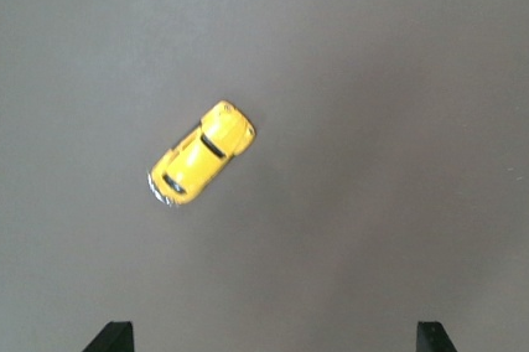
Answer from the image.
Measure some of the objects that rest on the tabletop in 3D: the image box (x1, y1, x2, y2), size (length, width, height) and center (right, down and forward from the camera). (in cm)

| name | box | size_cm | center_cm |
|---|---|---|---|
| yellow toy car | [149, 100, 255, 206] | [11.1, 4.6, 3.3] | [-6.0, -1.9, 45.3] |

